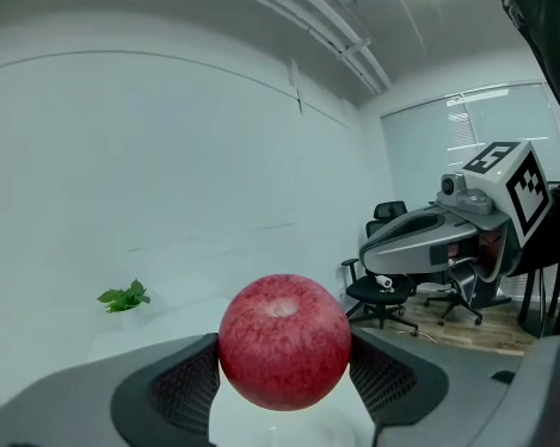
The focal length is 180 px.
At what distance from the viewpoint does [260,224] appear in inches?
43.47

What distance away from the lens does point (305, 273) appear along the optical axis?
133.0 centimetres

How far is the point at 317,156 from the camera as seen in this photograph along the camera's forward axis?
5.130ft

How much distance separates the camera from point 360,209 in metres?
2.033

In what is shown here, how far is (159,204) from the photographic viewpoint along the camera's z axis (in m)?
0.742

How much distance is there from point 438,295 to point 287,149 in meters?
2.396

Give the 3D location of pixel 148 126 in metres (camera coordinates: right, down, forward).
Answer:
(-0.625, -0.486, 0.722)

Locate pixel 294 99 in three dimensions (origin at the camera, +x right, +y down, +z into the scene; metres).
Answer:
(0.124, -1.104, 1.465)

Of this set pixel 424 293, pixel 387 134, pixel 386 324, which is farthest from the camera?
pixel 387 134

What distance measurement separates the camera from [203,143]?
0.911 metres

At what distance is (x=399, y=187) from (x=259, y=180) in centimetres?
205.6

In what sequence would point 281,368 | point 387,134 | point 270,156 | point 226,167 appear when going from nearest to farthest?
point 281,368 → point 226,167 → point 270,156 → point 387,134

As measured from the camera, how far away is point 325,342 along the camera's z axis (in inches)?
2.37

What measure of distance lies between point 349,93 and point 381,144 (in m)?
0.927

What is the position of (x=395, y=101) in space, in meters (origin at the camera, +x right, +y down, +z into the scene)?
(1.597, -1.760, 2.082)

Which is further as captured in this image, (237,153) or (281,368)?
(237,153)

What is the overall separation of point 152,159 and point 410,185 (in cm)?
269.2

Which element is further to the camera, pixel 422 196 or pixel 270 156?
pixel 422 196

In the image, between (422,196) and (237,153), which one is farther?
(422,196)

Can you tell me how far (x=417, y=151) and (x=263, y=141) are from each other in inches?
82.70

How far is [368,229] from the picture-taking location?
1886 mm

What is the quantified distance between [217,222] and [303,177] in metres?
0.798

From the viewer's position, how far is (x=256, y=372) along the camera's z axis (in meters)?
0.057
